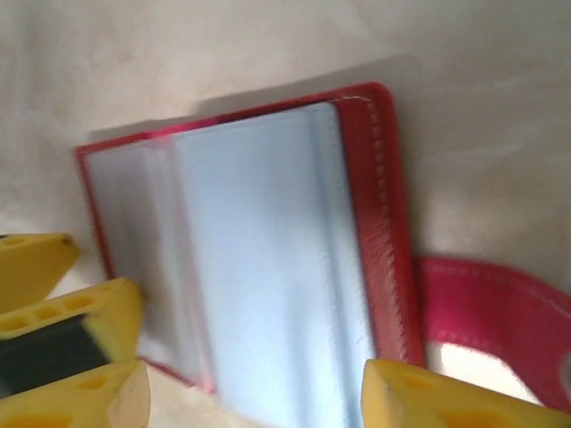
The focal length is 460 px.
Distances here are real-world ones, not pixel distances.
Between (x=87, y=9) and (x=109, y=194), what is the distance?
7.9 centimetres

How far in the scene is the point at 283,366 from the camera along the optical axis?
13.7 centimetres

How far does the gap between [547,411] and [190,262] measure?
4.50 inches

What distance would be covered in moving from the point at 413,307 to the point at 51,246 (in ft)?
0.641

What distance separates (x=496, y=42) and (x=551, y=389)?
6.9 cm

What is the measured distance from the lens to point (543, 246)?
3.63 inches

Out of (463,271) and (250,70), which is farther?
(250,70)

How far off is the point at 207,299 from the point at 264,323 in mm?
26

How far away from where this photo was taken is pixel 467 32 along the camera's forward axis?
0.301 ft

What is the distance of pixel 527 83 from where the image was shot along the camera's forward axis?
87 millimetres

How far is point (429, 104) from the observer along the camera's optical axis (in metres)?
0.100

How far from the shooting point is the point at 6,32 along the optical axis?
246mm

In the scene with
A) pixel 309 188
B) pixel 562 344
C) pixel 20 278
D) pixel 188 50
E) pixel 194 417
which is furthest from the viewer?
pixel 20 278

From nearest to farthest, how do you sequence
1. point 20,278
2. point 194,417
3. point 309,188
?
point 309,188
point 194,417
point 20,278

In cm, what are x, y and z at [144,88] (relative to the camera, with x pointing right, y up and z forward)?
(-5.4, 4.8, 16.9)

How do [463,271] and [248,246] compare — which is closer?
[463,271]

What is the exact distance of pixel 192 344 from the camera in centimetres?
17.6

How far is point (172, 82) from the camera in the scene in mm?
157

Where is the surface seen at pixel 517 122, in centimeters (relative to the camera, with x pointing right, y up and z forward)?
(4.4, 1.8, 9.0)

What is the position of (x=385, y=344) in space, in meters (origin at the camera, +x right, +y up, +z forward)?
(0.025, -0.032, 0.115)

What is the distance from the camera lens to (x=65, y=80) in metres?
0.211

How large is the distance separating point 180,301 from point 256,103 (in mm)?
85

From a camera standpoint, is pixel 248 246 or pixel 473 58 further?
pixel 248 246
